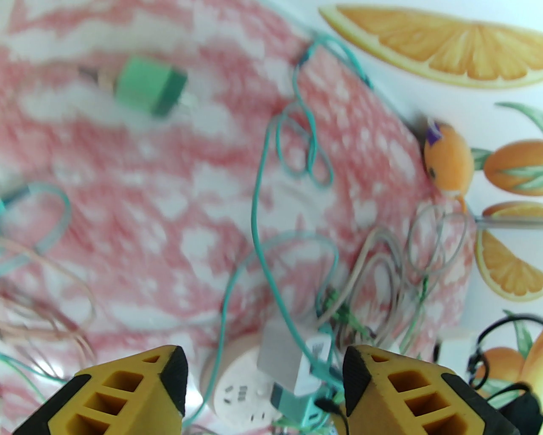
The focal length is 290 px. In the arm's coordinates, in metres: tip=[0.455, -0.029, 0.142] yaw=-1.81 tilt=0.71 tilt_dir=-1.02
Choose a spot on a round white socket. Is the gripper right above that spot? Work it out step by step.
Round white socket: at (236, 397)
Spot straight below the gripper: (156, 280)
Error right in the image ≈ 0.052 m
Error up in the image ≈ -0.107 m
Image right, in the arm's axes = (cos(yaw), sin(yaw)) = (cos(-1.81), sin(-1.81)) = (-0.237, -0.972)
Image up, in the arm's axes = (-sin(yaw), cos(yaw)) = (0.972, -0.237)
Move = error right * image right + error up * image up = 0.052 * (-0.237, -0.972) + (-0.107) * (0.972, -0.237) = (-0.116, -0.025) m
New position = tip + move = (0.455, -0.029) + (-0.116, -0.025) = (0.339, -0.054) m
Distance to move = sqrt((-0.116)^2 + (-0.025)^2) = 0.119 m
Lined up (within 0.02 m)? 0.119 >= 0.02, so no
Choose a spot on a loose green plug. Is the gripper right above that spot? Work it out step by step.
Loose green plug: at (151, 84)
Spot straight below the gripper: (156, 280)
Error right in the image ≈ -0.020 m
Error up in the image ≈ 0.133 m
Image right, in the arm's axes = (cos(yaw), sin(yaw)) = (cos(-1.81), sin(-1.81)) = (-0.237, -0.972)
Image up, in the arm's axes = (-sin(yaw), cos(yaw)) = (0.972, -0.237)
Move = error right * image right + error up * image up = -0.020 * (-0.237, -0.972) + 0.133 * (0.972, -0.237) = (0.134, -0.012) m
New position = tip + move = (0.455, -0.029) + (0.134, -0.012) = (0.589, -0.041) m
Distance to move = sqrt(0.134^2 + (-0.012)^2) = 0.135 m
Lined up (within 0.02 m)? 0.135 >= 0.02, so no
